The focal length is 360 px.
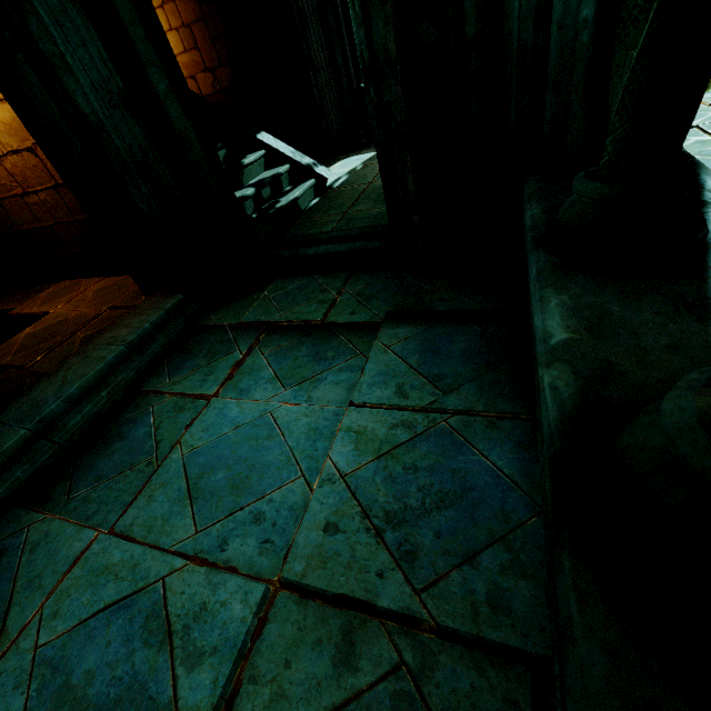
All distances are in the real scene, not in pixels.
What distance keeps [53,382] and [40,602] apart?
1.66 m

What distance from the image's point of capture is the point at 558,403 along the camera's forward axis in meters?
0.77

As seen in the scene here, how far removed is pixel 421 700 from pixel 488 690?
196 millimetres

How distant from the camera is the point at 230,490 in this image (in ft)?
5.82

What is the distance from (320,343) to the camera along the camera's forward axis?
8.52 feet

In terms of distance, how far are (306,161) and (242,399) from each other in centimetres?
419

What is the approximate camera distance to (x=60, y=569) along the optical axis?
1.62m

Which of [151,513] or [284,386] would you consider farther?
[284,386]

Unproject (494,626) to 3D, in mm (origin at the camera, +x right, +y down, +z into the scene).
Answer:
(432, 837, 1101)

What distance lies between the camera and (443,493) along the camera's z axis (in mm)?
1457

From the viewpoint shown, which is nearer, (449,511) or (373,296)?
(449,511)

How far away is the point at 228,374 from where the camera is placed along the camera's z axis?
8.30 feet

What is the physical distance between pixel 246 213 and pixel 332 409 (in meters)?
2.81

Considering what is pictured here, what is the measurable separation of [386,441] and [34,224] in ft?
17.7

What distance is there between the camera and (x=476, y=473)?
4.88 feet

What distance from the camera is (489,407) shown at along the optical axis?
5.69 feet

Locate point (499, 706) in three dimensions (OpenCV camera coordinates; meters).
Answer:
(0.40, 0.99, 1.00)

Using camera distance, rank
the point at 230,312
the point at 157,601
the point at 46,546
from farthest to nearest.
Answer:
the point at 230,312 > the point at 46,546 > the point at 157,601

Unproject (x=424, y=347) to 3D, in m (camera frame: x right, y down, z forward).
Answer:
(0.43, -0.05, 2.19)

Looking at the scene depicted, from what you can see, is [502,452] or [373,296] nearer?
[502,452]

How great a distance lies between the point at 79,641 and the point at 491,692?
1498 mm

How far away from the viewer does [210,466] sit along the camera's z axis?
6.32 feet

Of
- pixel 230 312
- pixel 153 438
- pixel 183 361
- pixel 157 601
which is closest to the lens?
pixel 157 601
